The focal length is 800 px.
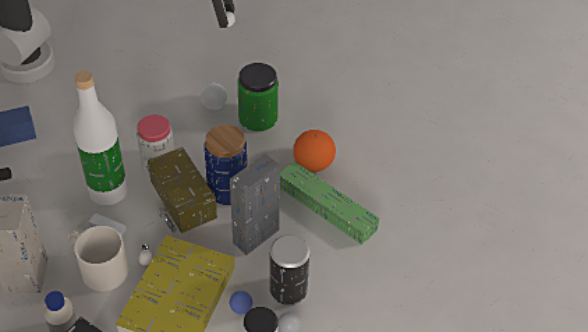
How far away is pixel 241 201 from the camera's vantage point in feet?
4.47

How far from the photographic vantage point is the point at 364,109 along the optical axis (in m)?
1.73

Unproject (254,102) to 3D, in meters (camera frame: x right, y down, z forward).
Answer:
(-0.080, -0.127, 1.608)

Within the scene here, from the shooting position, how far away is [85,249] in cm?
142.0

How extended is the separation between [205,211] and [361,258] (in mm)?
299

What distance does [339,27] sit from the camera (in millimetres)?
1912

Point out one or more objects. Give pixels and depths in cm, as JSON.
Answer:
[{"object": "bottle", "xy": [59, 314], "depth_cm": 128.6}, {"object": "mug", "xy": [99, 251], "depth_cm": 145.3}, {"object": "book", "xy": [176, 297], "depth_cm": 136.9}]

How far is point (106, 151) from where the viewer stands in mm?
1431

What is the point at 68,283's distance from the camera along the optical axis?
1.42 metres

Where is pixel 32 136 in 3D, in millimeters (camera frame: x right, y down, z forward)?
(-544, -62, 1639)

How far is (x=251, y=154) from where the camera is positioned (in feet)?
5.37

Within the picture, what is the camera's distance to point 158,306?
1357 mm
